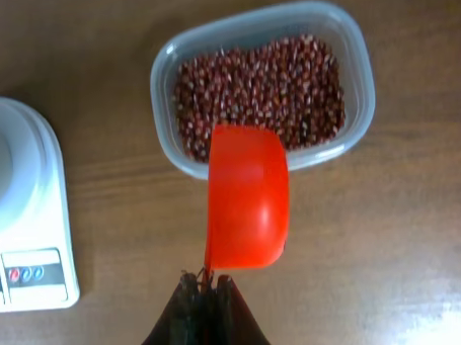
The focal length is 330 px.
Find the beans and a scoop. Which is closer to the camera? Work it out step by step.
Beans: at (260, 85), depth ≈ 26.7 cm
Scoop: at (247, 200), depth ≈ 9.4 cm
Comparison: 9.4 < 26.7
Closer to the camera: scoop
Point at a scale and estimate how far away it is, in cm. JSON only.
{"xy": [11, 241], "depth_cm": 33.2}
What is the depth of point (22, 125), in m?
0.318
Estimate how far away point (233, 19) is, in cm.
24.7
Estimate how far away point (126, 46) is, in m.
0.343
